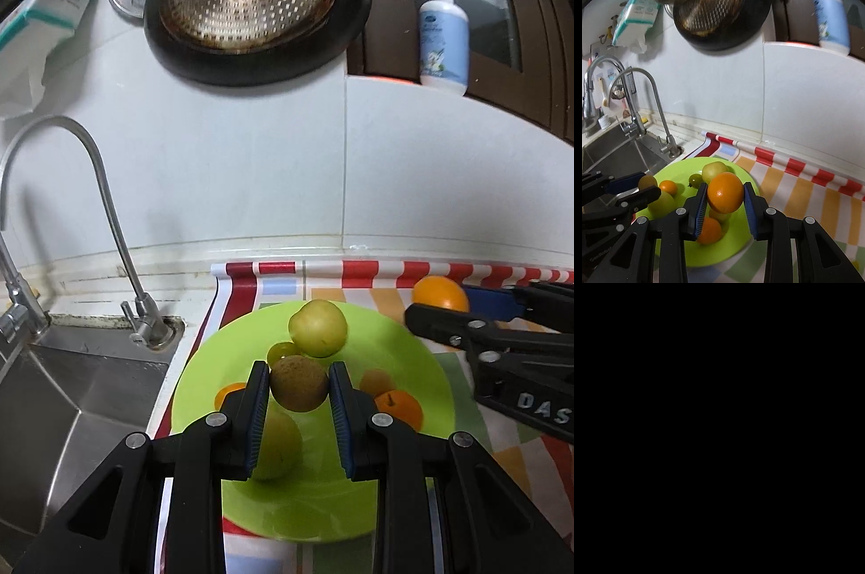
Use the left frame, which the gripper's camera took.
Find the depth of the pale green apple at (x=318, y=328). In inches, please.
about 8.5 in

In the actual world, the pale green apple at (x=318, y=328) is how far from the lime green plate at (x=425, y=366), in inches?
about 3.9 in

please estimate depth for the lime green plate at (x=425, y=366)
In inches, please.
about 8.0 in

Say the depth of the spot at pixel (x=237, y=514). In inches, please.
about 4.7 in

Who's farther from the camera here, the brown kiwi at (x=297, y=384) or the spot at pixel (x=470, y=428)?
the spot at pixel (x=470, y=428)

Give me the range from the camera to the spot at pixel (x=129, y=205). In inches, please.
about 11.8 in

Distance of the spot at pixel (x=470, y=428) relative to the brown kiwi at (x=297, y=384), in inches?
about 6.7 in

